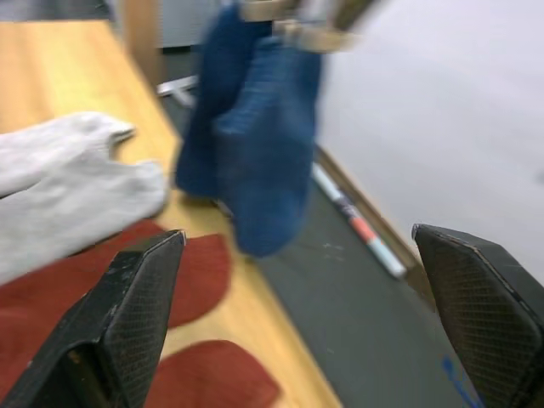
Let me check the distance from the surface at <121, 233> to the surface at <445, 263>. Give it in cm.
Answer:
Approximately 24.8 cm.
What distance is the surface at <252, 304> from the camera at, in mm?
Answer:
264 mm from the camera.
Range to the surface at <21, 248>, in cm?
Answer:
23.6 cm, roughly.
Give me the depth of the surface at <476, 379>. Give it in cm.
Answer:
It's about 7.3 cm away.
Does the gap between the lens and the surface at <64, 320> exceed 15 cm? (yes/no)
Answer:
No.
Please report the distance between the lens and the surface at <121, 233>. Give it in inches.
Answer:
That's 10.6 in.
